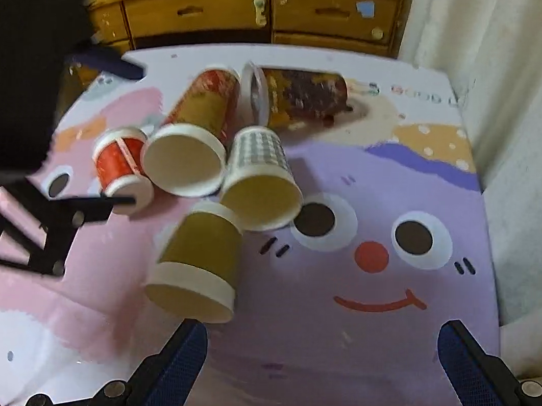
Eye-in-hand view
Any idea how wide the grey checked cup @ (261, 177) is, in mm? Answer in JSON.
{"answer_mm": 73}
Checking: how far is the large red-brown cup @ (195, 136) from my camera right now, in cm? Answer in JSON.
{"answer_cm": 27.3}
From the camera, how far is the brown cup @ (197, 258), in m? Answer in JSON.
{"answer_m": 0.241}
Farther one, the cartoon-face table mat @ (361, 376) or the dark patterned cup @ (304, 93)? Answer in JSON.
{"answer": "dark patterned cup"}
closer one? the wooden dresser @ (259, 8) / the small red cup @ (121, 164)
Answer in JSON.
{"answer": "small red cup"}
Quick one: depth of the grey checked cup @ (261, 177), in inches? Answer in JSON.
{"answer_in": 11.0}
